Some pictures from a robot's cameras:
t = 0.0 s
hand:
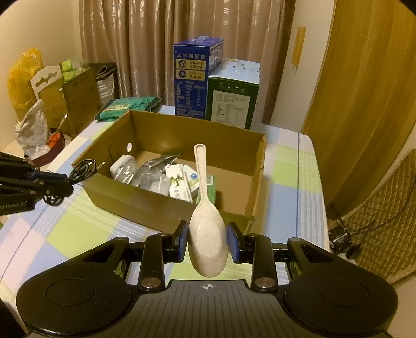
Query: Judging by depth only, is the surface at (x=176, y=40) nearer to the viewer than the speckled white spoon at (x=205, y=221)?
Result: no
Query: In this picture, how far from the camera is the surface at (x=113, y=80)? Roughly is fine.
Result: 1339 millimetres
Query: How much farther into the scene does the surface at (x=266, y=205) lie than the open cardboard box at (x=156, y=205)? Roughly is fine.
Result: 131 millimetres
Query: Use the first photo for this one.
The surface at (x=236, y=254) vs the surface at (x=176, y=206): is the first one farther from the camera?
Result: no
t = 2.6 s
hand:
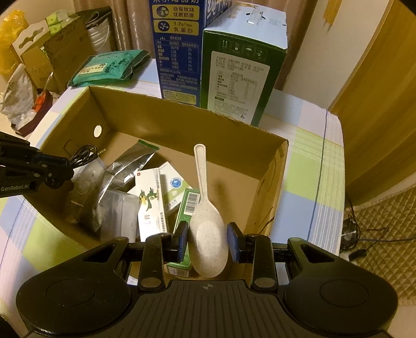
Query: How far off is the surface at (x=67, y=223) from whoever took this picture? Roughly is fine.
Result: 226 millimetres
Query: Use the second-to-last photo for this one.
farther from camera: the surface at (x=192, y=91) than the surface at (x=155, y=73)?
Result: no
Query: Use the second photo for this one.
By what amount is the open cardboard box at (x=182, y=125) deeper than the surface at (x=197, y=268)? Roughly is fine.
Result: 152 millimetres
